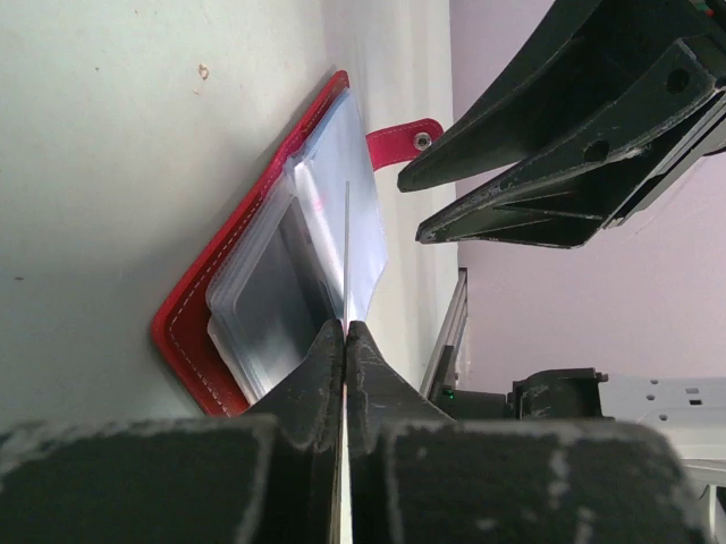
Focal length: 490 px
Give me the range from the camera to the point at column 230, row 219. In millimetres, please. I'd estimate 138 millimetres.
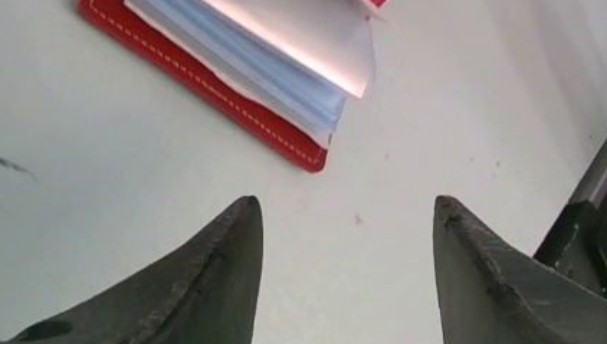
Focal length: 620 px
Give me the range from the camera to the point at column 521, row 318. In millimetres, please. I'd estimate 76 millimetres.
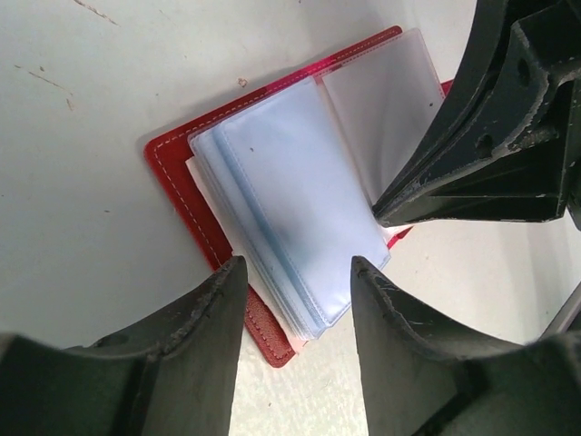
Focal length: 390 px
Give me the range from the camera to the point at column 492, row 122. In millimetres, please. I'd estimate 125 millimetres.
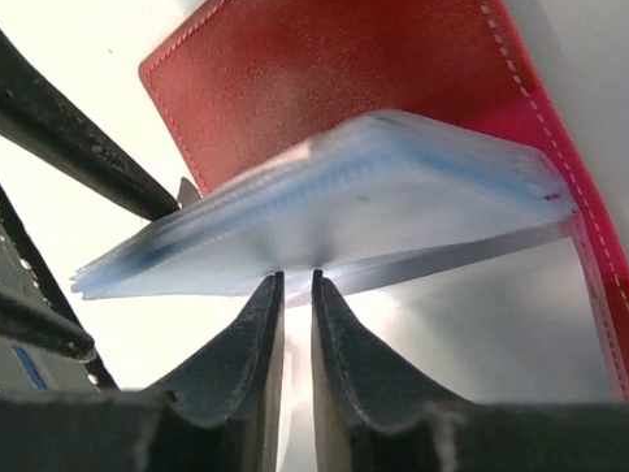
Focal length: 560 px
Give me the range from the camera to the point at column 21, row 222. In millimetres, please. I'd estimate 261 millimetres.
